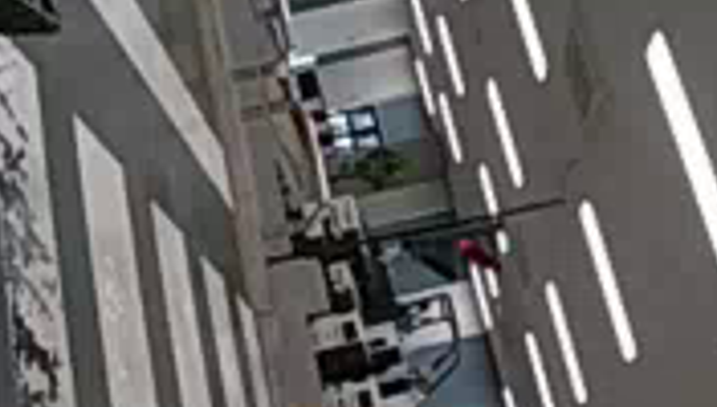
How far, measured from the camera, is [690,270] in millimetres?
4894

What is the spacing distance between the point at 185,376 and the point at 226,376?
921mm

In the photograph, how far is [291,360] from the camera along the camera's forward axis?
290.26 inches

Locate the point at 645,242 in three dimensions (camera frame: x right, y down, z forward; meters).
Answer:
(1.858, 0.254, 5.667)

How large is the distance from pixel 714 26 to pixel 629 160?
70.49 inches

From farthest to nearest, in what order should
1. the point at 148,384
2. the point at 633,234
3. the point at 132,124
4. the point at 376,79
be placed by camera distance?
the point at 376,79 > the point at 633,234 > the point at 132,124 > the point at 148,384

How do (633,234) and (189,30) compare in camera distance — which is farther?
(189,30)

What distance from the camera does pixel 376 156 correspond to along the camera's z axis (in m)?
13.312

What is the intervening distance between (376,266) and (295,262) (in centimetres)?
328.1

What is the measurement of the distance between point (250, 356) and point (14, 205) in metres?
3.523

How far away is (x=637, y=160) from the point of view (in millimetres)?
5467

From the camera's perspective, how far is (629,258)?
610.3 cm

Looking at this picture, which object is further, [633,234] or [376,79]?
[376,79]

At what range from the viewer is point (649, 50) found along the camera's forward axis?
4716 mm

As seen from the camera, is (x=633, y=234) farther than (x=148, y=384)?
Yes

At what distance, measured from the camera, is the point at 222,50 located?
735.6 cm

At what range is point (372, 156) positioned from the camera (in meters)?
13.302

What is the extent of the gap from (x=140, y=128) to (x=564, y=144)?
12.812 feet

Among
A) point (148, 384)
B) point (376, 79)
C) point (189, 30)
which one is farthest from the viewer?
point (376, 79)

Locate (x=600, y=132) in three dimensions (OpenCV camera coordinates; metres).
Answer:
(1.689, -0.491, 6.164)

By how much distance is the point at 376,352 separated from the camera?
1000.4 cm

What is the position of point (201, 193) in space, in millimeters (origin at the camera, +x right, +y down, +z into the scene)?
(-1006, -58, 5761)

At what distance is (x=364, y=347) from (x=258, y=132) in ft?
8.936
